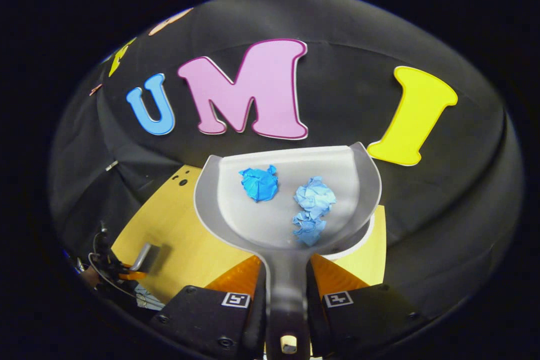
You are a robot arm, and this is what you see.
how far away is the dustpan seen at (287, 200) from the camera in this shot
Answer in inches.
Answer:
Around 6.9 in.
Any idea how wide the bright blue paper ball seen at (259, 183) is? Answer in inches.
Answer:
I'd say 1.6 in.
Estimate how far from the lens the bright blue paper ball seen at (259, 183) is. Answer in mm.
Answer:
About 183 mm from the camera.
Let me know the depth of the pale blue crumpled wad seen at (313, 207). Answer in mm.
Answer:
The camera is 164 mm from the pale blue crumpled wad seen at (313, 207).
